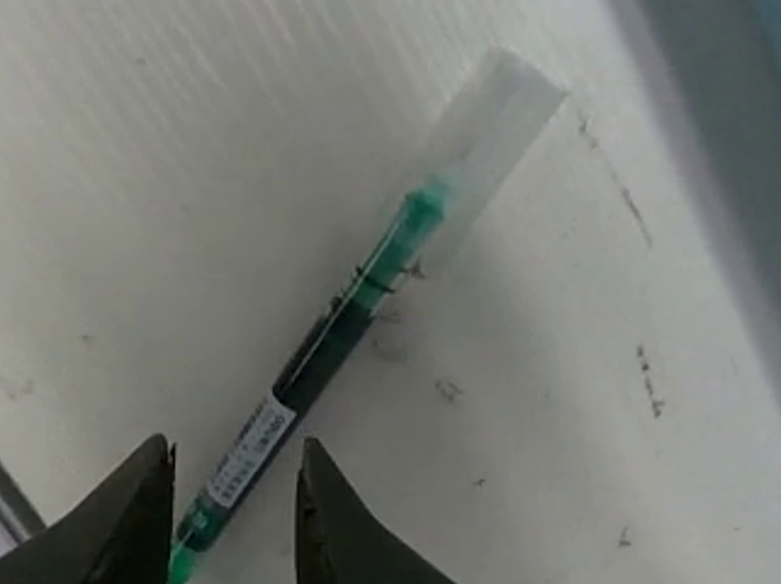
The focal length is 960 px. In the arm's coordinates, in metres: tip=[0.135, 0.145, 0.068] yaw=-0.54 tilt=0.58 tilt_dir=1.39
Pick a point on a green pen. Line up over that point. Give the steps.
Green pen: pixel (507, 103)
Going straight down, the gripper lands at: (303, 342)
Error right in the picture ≈ 0.037 m
Error up in the picture ≈ 0.050 m
Picture right, in the arm's axes = (cos(yaw), sin(yaw)) = (cos(-0.54), sin(-0.54)) = (0.858, -0.514)
Picture up, in the arm's axes = (-sin(yaw), cos(yaw)) = (0.514, 0.858)
Move = error right × picture right + error up × picture up = 0.037 × (0.858, -0.514) + 0.050 × (0.514, 0.858) = (0.057, 0.024) m
Target = tip + move = (0.135, 0.145) + (0.057, 0.024) = (0.192, 0.169) m
Distance to move = √(0.057² + 0.024²) = 0.062 m
Lined up to begin with (within 0.02 m)? 0.062 ≥ 0.02, so no
